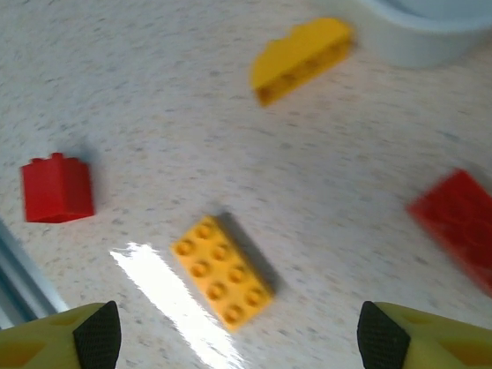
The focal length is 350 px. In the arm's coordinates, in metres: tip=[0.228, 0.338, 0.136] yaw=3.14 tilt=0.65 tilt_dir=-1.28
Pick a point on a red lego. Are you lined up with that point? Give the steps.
Red lego: at (56, 183)
Where the gripper would land if lowered vertically: (281, 278)
Error right in the picture ≈ -0.140 m
Error up in the picture ≈ 0.061 m
Picture right, in the arm's axes = (cos(yaw), sin(yaw)) = (cos(3.14), sin(3.14)) = (-1.000, 0.002)
Picture up, in the arm's axes = (-sin(yaw), cos(yaw)) = (-0.002, -1.000)
Move = error right * picture right + error up * picture up = -0.140 * (-1.000, 0.002) + 0.061 * (-0.002, -1.000) = (0.140, -0.061) m
Goal = tip + move = (0.228, 0.338) + (0.140, -0.061) = (0.368, 0.277) m
Length of the move = sqrt(0.140^2 + (-0.061)^2) = 0.153 m
Lined up (within 0.02 m)? 0.153 >= 0.02, so no
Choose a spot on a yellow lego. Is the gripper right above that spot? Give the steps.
Yellow lego: at (219, 267)
Where the gripper would land if lowered vertically: (281, 278)
Error right in the picture ≈ -0.035 m
Error up in the picture ≈ 0.007 m
Picture right, in the arm's axes = (cos(yaw), sin(yaw)) = (cos(3.14), sin(3.14)) = (-1.000, 0.002)
Picture up, in the arm's axes = (-sin(yaw), cos(yaw)) = (-0.002, -1.000)
Move = error right * picture right + error up * picture up = -0.035 * (-1.000, 0.002) + 0.007 * (-0.002, -1.000) = (0.035, -0.007) m
Goal = tip + move = (0.228, 0.338) + (0.035, -0.007) = (0.263, 0.331) m
Length of the move = sqrt(0.035^2 + (-0.007)^2) = 0.036 m
Lined up (within 0.02 m)? 0.036 >= 0.02, so no
